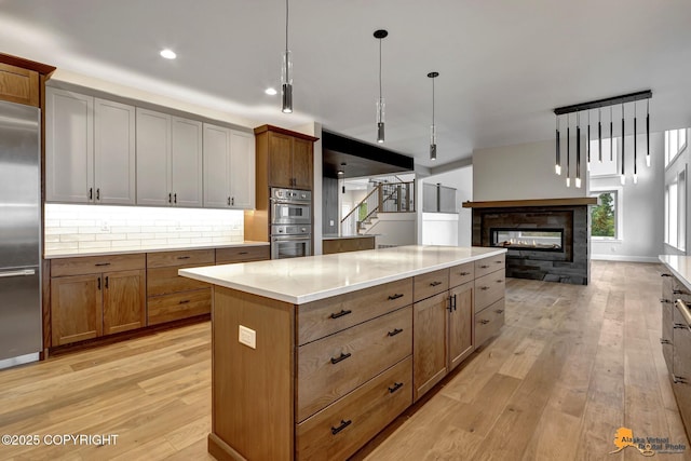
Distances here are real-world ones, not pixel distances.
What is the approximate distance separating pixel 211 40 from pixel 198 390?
272 centimetres

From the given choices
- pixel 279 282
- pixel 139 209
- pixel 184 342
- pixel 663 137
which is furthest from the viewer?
pixel 663 137

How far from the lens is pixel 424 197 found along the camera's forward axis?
10570 mm

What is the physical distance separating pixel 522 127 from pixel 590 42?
2814mm

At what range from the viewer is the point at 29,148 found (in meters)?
2.73

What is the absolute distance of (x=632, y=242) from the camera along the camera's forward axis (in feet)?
30.7

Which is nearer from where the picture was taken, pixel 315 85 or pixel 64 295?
pixel 64 295

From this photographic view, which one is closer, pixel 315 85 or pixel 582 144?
pixel 315 85

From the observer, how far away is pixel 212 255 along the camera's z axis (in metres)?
3.89

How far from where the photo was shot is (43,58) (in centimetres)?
308

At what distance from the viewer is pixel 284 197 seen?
471 cm

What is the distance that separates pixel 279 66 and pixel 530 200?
5.20m

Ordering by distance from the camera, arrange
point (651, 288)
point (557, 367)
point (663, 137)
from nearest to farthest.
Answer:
point (557, 367) < point (651, 288) < point (663, 137)

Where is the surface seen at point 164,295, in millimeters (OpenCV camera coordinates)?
(-1896, 679, 3557)

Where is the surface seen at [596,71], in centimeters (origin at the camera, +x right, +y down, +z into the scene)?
(252, -160, 341)

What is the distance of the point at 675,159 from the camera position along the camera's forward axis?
7.39 meters

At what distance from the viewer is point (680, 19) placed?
2521 mm

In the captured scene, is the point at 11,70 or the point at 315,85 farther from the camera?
the point at 315,85

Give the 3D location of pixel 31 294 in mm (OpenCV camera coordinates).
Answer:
(-2531, 514, 2738)

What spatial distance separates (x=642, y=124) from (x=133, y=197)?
711 centimetres

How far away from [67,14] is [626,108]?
6.10m

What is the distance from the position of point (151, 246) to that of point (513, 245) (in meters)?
6.35

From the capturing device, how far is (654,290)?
5484mm
